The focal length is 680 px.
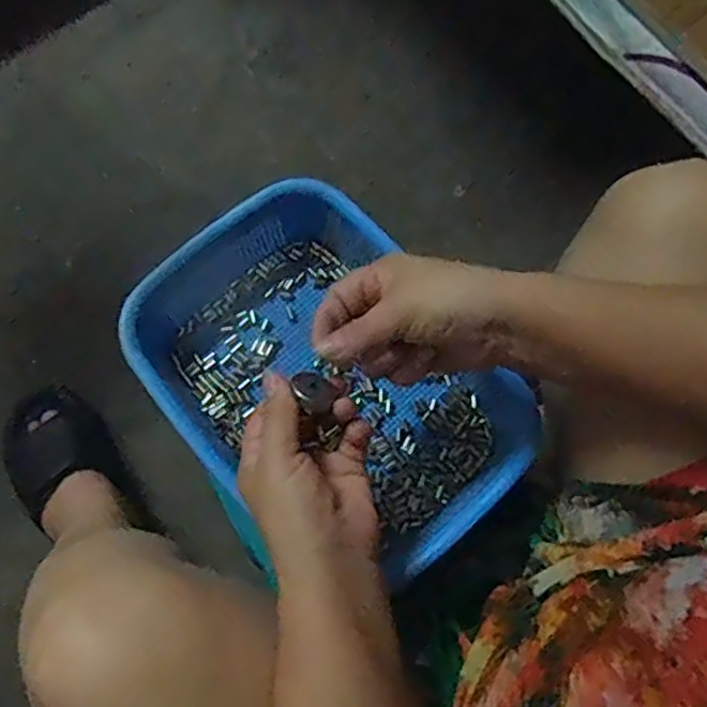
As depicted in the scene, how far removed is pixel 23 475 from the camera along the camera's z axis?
75.4 centimetres

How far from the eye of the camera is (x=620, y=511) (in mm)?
457

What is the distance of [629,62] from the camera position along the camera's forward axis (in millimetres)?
535

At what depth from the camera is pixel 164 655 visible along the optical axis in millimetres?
349

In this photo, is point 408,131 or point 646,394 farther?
point 408,131

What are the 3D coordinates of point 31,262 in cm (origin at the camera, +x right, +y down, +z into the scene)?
(-44.2, -12.4, 94.0)

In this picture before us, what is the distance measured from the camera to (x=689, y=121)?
524mm

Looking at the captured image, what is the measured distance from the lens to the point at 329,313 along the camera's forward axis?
42.3 cm

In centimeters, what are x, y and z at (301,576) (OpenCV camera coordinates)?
(-2.8, 11.9, 36.4)

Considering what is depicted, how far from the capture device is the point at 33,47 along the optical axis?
94.4cm

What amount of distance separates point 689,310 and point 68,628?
1.209 feet

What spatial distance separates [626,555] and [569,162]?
55.7cm

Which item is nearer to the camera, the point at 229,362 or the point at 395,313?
the point at 395,313

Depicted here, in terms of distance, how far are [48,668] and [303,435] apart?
18.5 cm

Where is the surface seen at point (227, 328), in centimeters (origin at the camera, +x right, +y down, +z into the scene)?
(-10.4, -2.1, 56.7)

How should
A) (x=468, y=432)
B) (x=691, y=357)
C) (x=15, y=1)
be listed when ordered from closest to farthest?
(x=691, y=357), (x=468, y=432), (x=15, y=1)

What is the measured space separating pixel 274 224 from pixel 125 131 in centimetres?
47.7

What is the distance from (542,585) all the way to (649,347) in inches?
7.46

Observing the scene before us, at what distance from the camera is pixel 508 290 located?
1.281ft

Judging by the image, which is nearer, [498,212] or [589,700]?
[589,700]

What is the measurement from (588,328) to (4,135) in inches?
34.49

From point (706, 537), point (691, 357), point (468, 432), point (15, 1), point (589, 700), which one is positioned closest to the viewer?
point (589, 700)

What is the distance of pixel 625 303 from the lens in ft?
1.27
